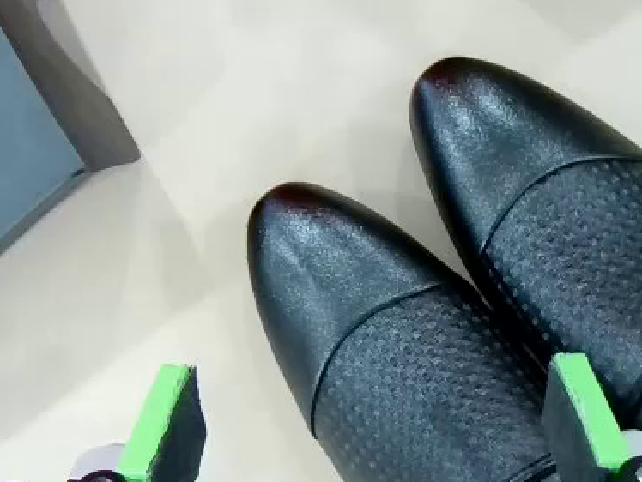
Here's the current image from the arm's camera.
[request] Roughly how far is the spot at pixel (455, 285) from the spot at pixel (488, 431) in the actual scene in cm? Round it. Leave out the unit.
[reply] 5
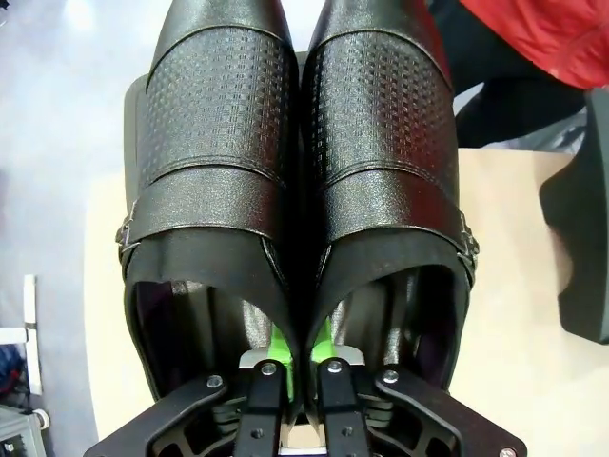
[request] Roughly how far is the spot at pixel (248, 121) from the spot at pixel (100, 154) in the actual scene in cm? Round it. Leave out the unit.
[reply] 150
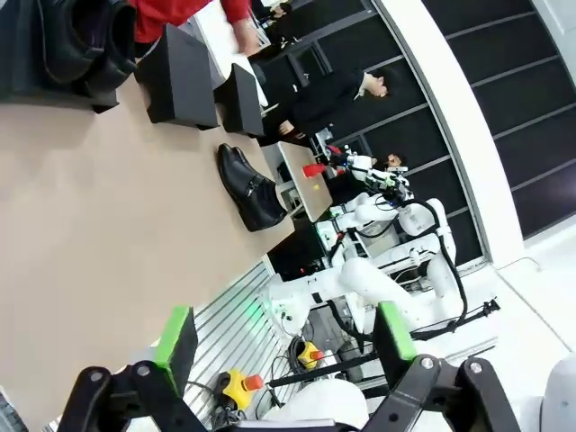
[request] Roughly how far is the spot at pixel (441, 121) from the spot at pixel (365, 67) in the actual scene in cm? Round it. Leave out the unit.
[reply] 144
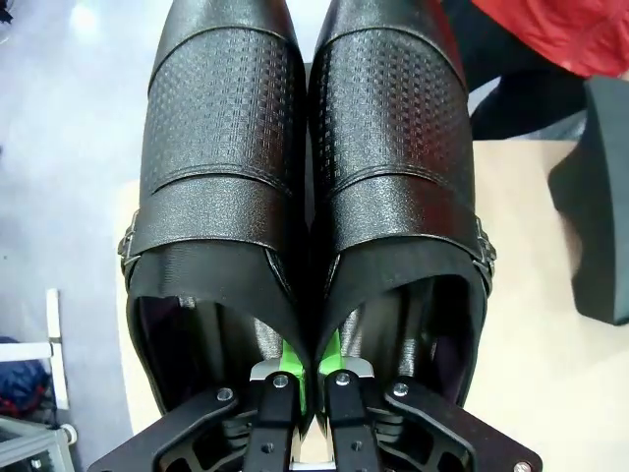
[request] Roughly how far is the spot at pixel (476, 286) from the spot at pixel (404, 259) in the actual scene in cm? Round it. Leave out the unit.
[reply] 3
